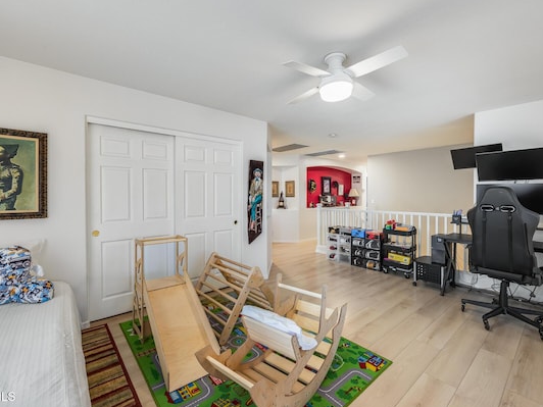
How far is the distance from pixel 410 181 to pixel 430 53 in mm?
5692

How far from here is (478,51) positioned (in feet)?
6.35

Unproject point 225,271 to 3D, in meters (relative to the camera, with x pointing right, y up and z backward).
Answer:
(-0.46, -0.67, -2.52)

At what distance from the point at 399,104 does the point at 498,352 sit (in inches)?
103

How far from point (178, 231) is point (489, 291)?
4126 millimetres

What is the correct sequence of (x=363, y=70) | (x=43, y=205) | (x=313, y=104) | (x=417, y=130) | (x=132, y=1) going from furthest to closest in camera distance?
(x=417, y=130) > (x=313, y=104) > (x=43, y=205) > (x=363, y=70) > (x=132, y=1)

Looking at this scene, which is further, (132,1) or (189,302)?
(189,302)

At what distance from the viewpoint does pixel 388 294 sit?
336cm

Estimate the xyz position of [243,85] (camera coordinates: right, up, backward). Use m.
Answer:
(-0.29, 1.21, -2.56)

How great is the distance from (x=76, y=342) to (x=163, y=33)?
202cm

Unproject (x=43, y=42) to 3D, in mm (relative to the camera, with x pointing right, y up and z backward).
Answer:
(-1696, 1200, -1851)

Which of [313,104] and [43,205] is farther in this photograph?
[313,104]

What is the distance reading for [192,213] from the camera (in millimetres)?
3231

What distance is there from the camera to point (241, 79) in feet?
7.96

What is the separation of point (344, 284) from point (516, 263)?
6.37 ft

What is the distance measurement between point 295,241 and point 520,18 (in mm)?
6026

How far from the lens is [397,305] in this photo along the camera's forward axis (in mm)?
3027

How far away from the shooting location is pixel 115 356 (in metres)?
2.04

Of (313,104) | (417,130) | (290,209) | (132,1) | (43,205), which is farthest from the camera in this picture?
(290,209)

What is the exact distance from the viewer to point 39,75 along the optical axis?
2.20 meters

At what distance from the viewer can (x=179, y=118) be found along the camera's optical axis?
3.01m

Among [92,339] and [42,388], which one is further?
[92,339]

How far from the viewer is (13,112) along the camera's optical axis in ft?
6.92
